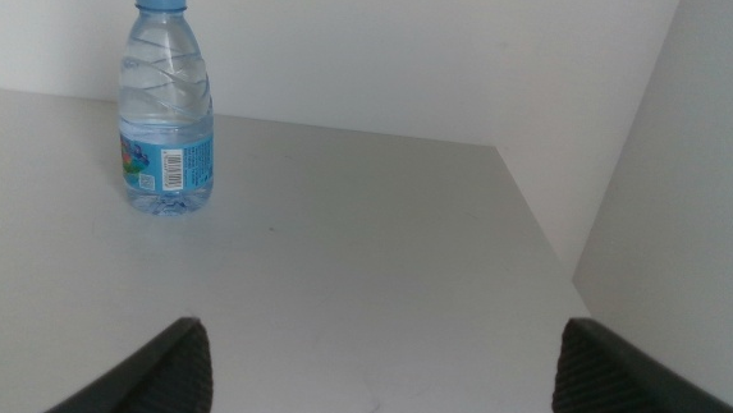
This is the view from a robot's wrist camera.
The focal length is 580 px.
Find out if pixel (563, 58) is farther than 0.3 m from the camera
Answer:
Yes
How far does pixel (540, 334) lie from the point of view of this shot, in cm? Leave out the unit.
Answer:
38.1
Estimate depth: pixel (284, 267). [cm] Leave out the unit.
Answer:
40.5
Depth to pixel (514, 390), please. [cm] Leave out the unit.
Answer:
33.1
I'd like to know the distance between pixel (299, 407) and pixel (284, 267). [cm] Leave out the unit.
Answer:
12.6
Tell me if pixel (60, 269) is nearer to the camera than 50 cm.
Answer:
Yes
